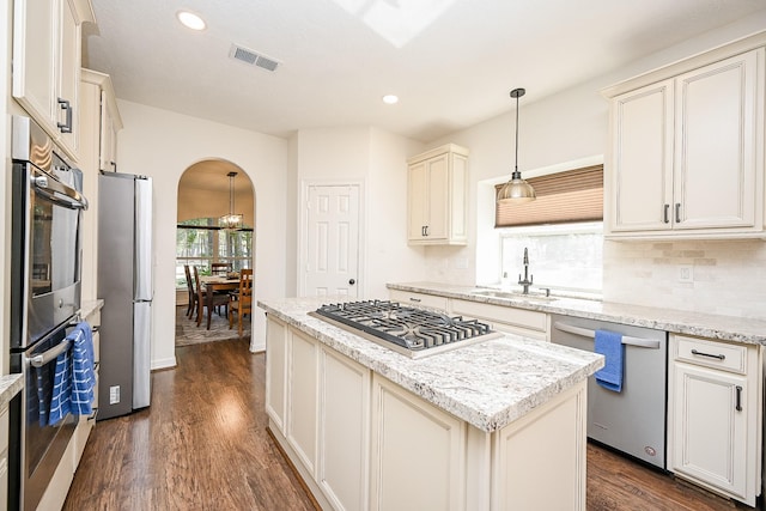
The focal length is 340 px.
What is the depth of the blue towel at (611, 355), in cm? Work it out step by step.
Opposite edges: (609, 331), (608, 390)
Physical size ≈ 35.5 cm
Size in the image = √((609 - 608)² + (390 - 331)²) = 59 px
Distance from the camera = focal length × physical size / size in the image = 340 × 35.5 / 59 = 204.6 cm
